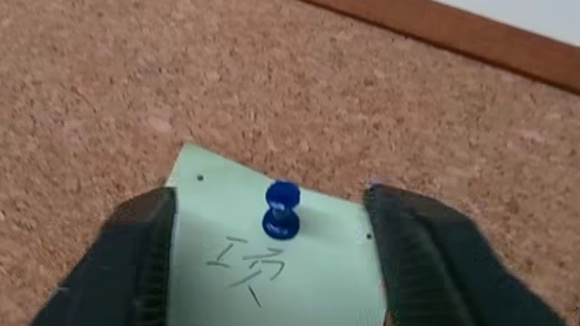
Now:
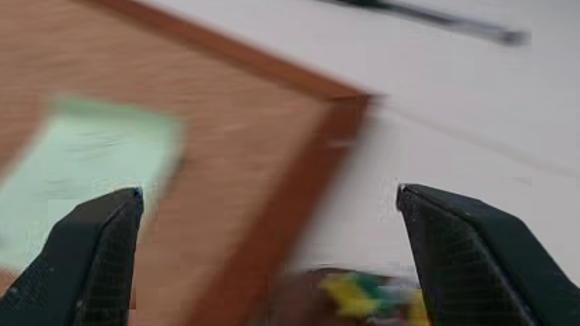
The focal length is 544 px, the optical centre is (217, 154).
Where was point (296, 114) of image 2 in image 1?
[570, 138]
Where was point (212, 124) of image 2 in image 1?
[423, 171]
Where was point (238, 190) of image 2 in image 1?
hidden
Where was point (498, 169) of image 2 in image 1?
out of view
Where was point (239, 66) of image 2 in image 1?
[437, 49]
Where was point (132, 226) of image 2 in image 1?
on the gripper
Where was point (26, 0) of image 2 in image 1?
out of view
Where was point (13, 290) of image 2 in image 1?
on the gripper
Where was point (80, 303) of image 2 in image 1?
on the gripper
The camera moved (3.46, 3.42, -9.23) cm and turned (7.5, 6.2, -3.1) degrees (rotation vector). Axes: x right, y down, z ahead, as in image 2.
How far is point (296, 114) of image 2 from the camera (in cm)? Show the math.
Same point in image 1: (570, 138)
Lens distortion: small
With the camera's turn undone = (570, 138) rotated by (-7.5, -6.2, 3.1) degrees = (492, 225)
Disparity in x = 492 - 296 = 196 px
Pixels from centre = 492 - 217 = 275 px
Depth = (focal length · move right - pixels from centre · move ahead) / disparity = (544 · 3.46 - 275 · (-9.23)) / 196 = (1882.24 - (-2538.25)) / 196 = 4420.49 / 196 = 22.6 cm
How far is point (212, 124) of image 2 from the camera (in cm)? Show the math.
Same point in image 1: (423, 171)
Lens distortion: small
With the camera's turn undone = (423, 171) rotated by (-7.5, -6.2, 3.1) degrees = (357, 251)
Disparity in x = 357 - 212 = 145 px
Pixels from centre = 357 - 217 = 140 px
Depth = (focal length · move right - pixels from centre · move ahead) / disparity = (544 · 3.46 - 140 · (-9.23)) / 145 = (1882.24 - (-1292.2)) / 145 = 3174.44 / 145 = 21.9 cm
